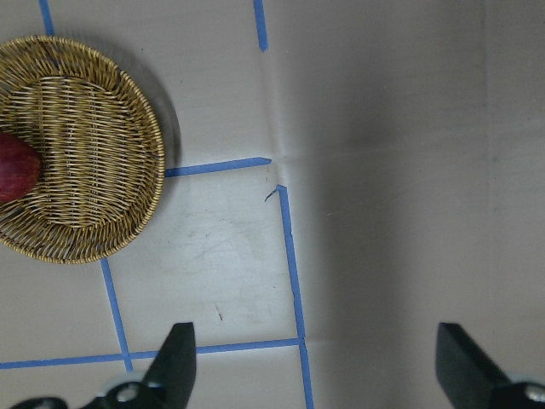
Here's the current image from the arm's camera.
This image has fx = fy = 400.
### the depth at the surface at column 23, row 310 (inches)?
Depth: 20.9 inches.

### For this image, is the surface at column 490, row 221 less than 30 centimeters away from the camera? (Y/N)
N

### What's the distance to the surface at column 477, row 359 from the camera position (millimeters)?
About 112 millimeters.

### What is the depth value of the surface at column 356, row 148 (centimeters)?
The depth is 45.6 centimeters.

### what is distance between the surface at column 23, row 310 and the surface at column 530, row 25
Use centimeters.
Around 70.0 centimeters, point to point.

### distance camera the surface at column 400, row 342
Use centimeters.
It's about 51.1 centimeters away.

